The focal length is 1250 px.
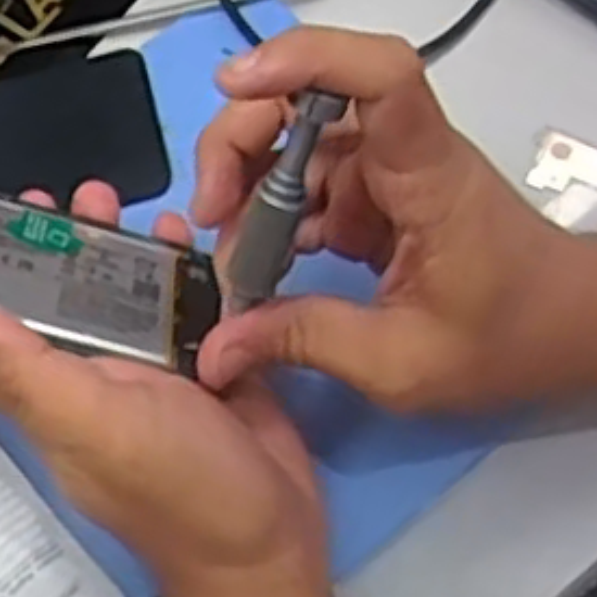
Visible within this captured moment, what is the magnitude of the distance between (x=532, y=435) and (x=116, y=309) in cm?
15.7

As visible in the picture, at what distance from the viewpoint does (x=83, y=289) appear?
413mm

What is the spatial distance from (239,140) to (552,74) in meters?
0.219

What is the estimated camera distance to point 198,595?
37.3 cm

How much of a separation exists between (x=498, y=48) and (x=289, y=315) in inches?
8.52

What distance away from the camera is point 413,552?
0.444m

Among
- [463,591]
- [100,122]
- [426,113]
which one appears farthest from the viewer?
[100,122]

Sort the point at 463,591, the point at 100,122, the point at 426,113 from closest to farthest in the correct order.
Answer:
the point at 426,113 < the point at 463,591 < the point at 100,122

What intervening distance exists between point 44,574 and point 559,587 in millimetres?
176

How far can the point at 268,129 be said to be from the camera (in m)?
0.375

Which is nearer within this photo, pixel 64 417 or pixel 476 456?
pixel 64 417

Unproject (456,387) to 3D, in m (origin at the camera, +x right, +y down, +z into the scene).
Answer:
(0.048, 0.027, 0.378)

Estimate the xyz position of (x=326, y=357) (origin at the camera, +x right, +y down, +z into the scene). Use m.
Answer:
(0.009, 0.018, 0.382)

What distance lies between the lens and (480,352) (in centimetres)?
37.5

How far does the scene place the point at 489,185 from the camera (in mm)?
367

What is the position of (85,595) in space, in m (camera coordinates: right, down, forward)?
(-0.071, 0.099, 0.428)

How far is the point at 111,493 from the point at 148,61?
217mm

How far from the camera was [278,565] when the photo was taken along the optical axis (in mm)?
376

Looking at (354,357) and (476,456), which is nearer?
(354,357)

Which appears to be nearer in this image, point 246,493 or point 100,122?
point 246,493

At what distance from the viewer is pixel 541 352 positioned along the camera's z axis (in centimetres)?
38.3

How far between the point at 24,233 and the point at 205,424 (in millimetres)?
103

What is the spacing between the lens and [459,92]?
56.8cm
